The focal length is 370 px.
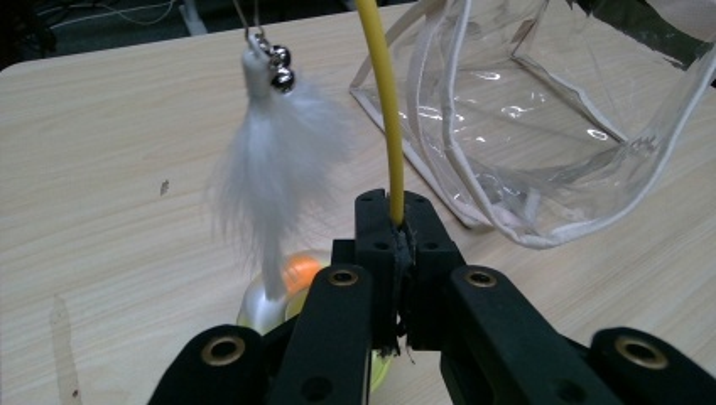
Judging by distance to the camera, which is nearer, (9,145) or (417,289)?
(417,289)

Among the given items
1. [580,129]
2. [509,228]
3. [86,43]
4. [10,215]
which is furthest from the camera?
[86,43]

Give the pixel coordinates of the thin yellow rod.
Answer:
[382, 102]

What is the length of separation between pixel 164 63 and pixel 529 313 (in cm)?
44.5

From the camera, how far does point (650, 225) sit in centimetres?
33.9

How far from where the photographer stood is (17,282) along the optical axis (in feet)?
0.785

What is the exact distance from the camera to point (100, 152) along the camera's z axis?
0.312 m

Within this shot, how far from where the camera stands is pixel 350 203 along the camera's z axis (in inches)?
12.31

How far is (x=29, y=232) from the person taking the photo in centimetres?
26.1

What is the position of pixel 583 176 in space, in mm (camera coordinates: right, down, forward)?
(226, -27, 366)

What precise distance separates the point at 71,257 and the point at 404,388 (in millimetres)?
244

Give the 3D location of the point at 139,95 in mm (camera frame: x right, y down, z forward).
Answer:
(-217, -107, 361)

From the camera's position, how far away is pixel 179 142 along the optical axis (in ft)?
1.084

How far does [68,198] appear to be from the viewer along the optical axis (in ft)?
0.924

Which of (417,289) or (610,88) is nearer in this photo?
(417,289)

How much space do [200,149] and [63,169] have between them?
0.106 metres

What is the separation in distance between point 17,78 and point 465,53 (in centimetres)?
47.4

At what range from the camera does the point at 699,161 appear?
0.407 m
